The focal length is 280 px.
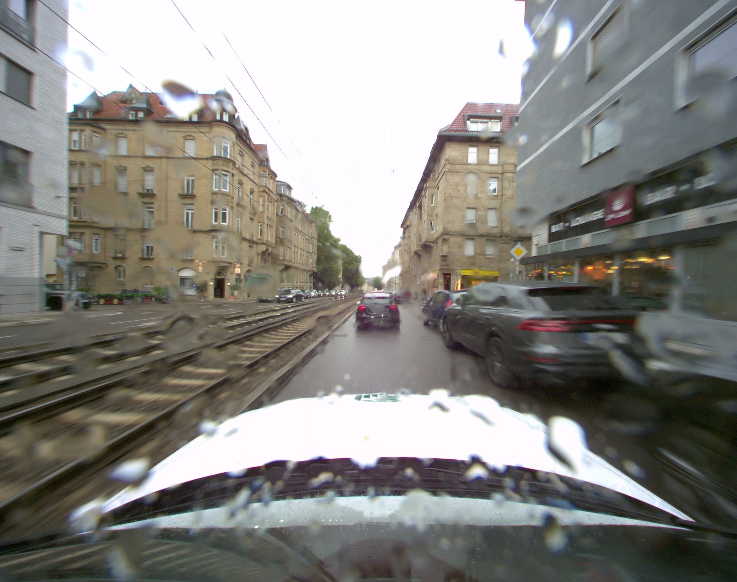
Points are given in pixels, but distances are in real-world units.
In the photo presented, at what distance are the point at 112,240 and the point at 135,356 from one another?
32785 mm

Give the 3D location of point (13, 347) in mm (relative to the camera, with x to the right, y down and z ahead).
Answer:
(-7551, 1198, 5775)

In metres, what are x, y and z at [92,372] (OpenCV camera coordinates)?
(-4.71, 1.37, 4.63)

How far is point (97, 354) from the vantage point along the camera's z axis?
634 cm

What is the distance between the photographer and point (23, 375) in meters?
4.28

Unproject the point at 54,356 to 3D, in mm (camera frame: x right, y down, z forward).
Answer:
(-6810, 1405, 5884)

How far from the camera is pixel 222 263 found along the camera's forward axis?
28.9m

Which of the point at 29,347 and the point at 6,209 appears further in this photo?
the point at 6,209

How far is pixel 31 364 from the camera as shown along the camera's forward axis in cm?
532

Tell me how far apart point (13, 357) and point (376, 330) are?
8.72m

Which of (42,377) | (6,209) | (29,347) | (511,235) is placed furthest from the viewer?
(511,235)

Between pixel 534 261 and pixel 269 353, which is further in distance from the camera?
pixel 534 261

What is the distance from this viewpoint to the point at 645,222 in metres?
7.27

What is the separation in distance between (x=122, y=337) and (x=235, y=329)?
3297mm

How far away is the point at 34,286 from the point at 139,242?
19.0m

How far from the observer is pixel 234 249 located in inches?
1226

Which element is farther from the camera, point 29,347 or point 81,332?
point 81,332

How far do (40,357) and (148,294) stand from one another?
2391 cm

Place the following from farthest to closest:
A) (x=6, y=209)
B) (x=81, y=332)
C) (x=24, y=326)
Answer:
(x=6, y=209)
(x=24, y=326)
(x=81, y=332)

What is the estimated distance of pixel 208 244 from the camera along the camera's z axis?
29.0 m

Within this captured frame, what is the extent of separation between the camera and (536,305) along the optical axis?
378 cm

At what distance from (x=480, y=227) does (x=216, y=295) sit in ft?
97.4

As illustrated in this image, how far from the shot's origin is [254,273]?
120 ft
